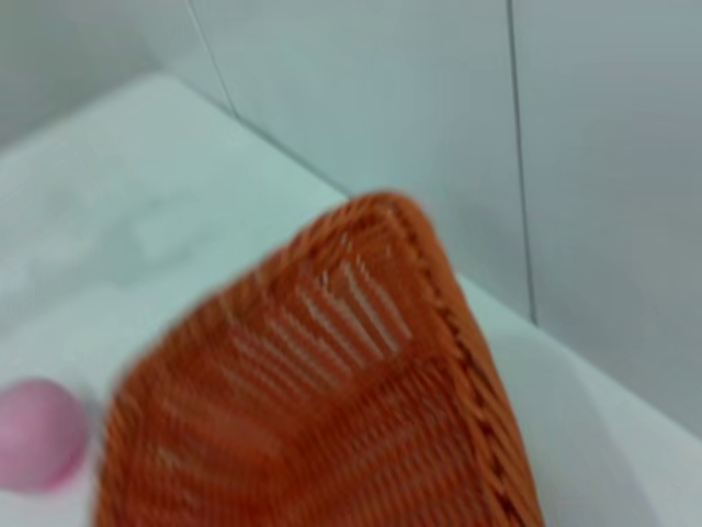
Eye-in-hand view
Is distance camera to pixel (1,501) smaller than 10 inches? True or false? Answer: False
For the log: distance between pixel (83,501) and pixel (1,501)? [inches] No need to be exact. Number only. Answer: 2
How far off is pixel (76,468) from whoever took this picture? [inches] No need to be exact. Number only. Answer: 18
How far back from the lens is pixel (83,501)? [inches] No need to be exact. Number only. Answer: 18
